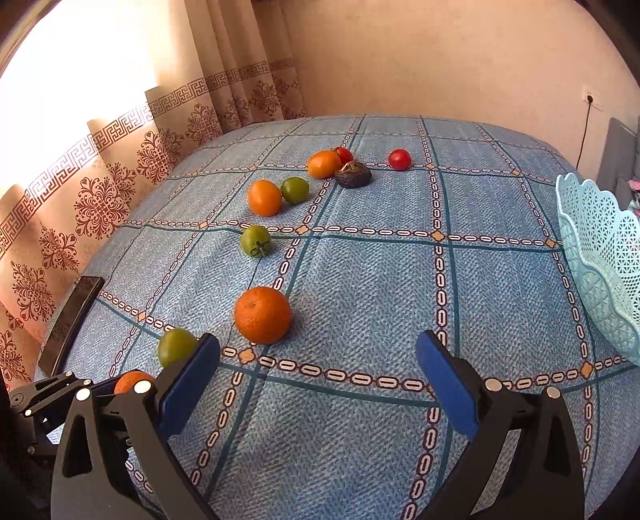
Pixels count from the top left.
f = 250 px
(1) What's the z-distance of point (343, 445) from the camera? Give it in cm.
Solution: about 11 cm
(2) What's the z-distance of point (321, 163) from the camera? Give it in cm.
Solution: about 28 cm
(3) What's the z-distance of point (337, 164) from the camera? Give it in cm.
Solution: about 28 cm
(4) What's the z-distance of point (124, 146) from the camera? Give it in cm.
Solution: about 37 cm
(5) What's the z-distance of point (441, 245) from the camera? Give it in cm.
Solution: about 19 cm
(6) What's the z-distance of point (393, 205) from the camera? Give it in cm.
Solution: about 24 cm
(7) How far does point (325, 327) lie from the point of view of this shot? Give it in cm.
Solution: about 16 cm
